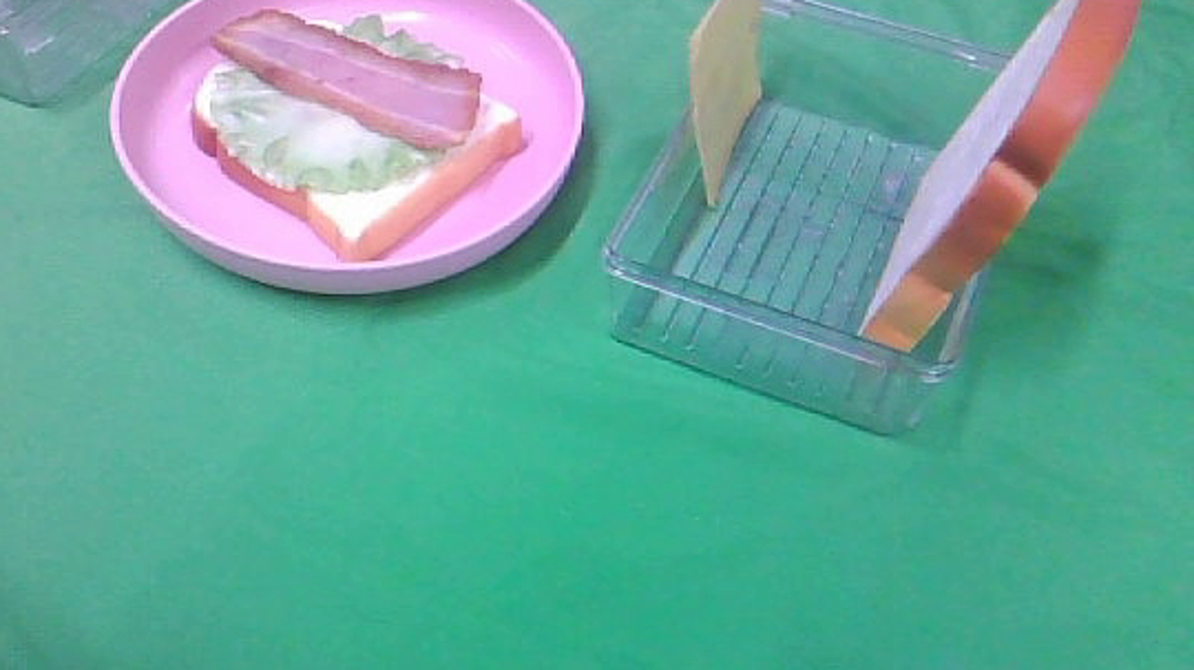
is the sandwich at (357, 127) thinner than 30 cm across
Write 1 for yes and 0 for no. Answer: 1
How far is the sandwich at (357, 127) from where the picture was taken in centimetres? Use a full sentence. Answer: Relative to the camera, the sandwich at (357, 127) sits at a depth of 48 cm.
